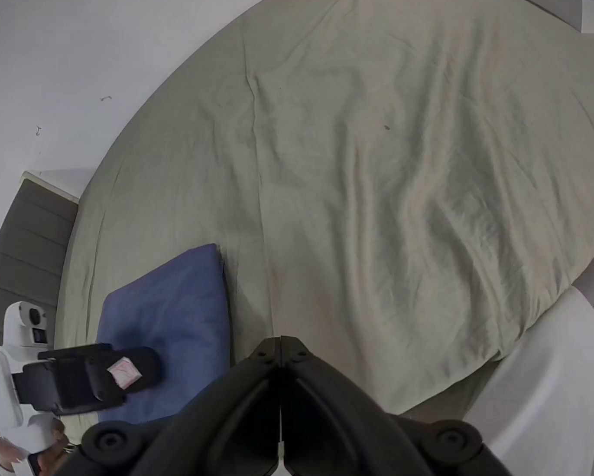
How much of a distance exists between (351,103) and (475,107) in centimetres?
12.4

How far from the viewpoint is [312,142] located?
23.3 cm

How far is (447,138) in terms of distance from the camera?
0.167 m

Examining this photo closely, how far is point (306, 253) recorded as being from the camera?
193 millimetres

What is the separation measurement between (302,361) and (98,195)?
91.4 cm

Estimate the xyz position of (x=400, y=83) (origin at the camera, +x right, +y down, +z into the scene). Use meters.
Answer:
(0.110, -0.157, 0.208)

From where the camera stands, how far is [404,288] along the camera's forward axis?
0.150 metres

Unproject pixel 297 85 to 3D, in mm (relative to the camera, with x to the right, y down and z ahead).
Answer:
(4, -200, 285)

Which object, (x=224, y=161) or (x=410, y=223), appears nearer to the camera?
(x=410, y=223)

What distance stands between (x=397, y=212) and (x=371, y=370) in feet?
0.359

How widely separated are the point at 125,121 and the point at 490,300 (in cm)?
131.5

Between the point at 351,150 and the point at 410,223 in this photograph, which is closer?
the point at 410,223

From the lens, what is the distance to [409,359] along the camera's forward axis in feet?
0.438

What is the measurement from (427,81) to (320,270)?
0.214m

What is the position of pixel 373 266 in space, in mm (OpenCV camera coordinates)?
(53, 19, 165)

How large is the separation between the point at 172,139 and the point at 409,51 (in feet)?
1.445

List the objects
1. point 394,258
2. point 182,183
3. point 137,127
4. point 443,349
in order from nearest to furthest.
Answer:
point 443,349 < point 394,258 < point 182,183 < point 137,127

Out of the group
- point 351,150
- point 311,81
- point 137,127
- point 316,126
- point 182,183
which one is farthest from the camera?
point 137,127

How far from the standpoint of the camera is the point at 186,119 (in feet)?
1.421

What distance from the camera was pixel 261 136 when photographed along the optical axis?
0.276 metres

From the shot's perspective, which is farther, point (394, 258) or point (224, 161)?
point (224, 161)

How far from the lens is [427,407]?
12.1 centimetres

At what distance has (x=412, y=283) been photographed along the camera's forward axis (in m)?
0.149
